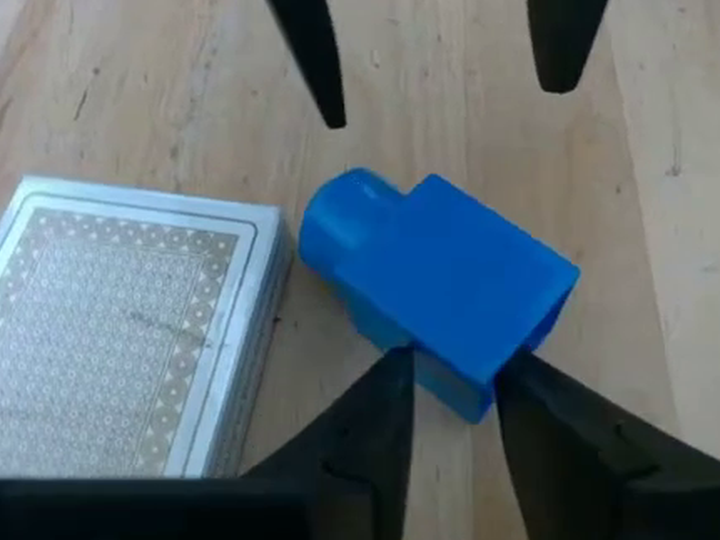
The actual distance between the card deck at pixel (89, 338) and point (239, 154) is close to 0.07m.
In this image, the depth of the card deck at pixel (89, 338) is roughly 0.12m.
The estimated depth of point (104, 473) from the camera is 0.11m.
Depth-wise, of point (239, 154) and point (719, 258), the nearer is point (719, 258).
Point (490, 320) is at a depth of 0.10m.
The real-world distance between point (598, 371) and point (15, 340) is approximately 0.13m.
